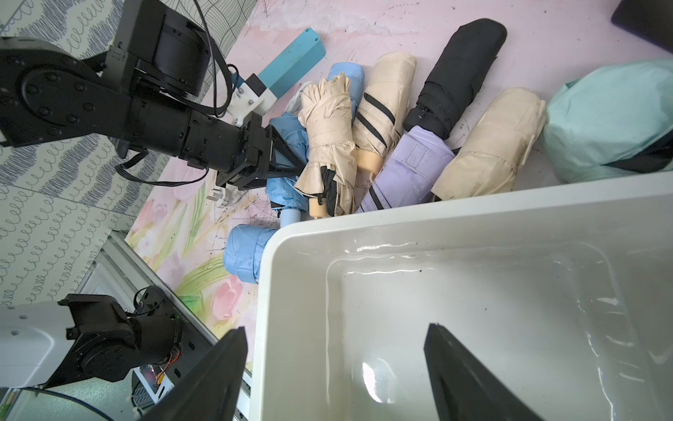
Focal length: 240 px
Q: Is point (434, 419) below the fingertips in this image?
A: Yes.
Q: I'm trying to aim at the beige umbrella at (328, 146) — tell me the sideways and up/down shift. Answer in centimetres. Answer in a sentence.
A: The in-plane displacement between the gripper axis and the beige umbrella at (328, 146) amounts to 0.8 cm to the left and 1.8 cm up.
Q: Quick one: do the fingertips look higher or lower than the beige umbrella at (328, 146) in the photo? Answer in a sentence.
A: The fingertips are lower in the photo.
